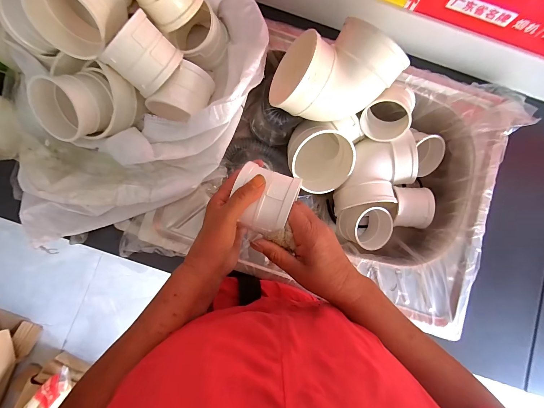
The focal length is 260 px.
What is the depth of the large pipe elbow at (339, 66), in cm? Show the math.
Edge pixels: (377, 27), (290, 114)
Physical span: about 18.8 cm
Span in the image = sqrt((377 - 290)^2 + (114 - 27)^2) = 123 px
Distance = focal length * physical span / span in the image = 260 * 18.8 / 123 = 39.7 cm
